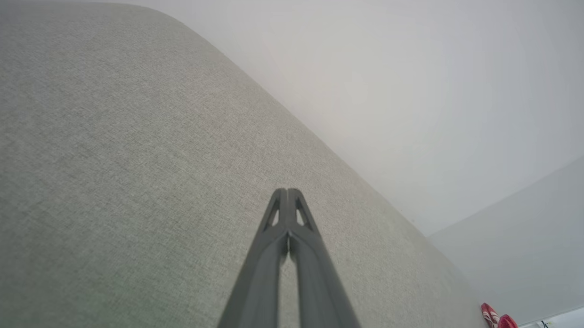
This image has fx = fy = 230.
How far into the scene is the point at <177, 103>, counting from the camera?
0.237 m.

The point at <419, 320> to the point at <339, 249>, how far?
0.131 m.

Estimate how far from the lens the point at <419, 320> is.
0.265 m.

If I'm looking through this camera, how far away is the point at <175, 297>?
0.148 m.

What depth does the camera see the point at <339, 249> at?
0.254 m.

Estimate depth: the point at <300, 147>.
0.331 m.

Which is farther out, the point at <437, 283> or the point at <143, 170>?
The point at <437, 283>.

I'm wondering how far the point at <437, 283> is from the point at <175, 297>.
0.355 m.

